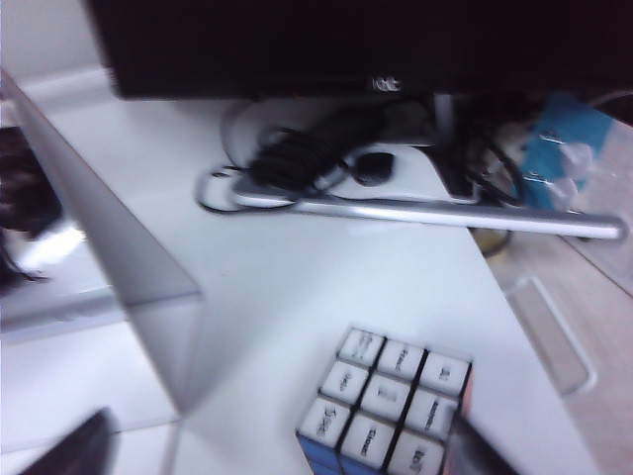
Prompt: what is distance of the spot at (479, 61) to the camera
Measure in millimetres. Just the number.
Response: 320

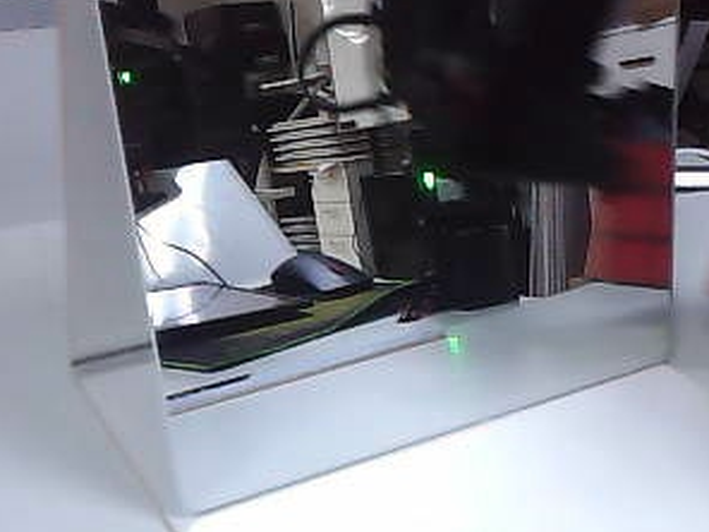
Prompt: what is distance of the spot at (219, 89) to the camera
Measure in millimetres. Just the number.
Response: 287

